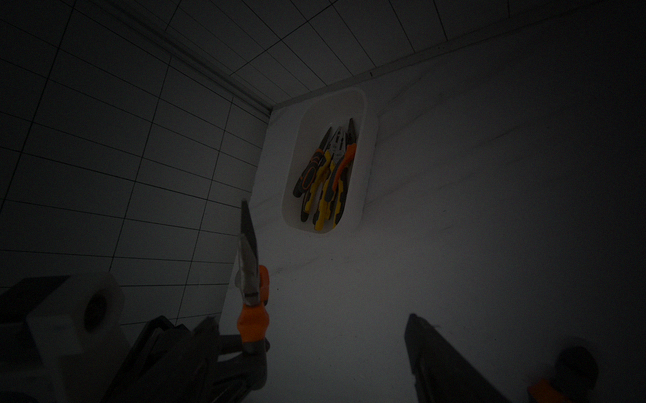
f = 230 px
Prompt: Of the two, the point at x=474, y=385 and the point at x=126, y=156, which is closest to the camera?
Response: the point at x=474, y=385

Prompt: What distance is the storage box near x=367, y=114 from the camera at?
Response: roughly 0.357 m

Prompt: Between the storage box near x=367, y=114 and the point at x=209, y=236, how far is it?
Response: roughly 0.541 m

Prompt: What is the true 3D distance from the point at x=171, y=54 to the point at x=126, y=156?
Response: roughly 0.262 m

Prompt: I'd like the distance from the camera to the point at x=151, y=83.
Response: roughly 0.541 m

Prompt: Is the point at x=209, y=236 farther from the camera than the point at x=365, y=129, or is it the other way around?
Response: the point at x=209, y=236

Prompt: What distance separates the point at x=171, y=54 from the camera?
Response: roughly 0.564 m

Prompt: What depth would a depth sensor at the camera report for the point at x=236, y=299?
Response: roughly 0.601 m

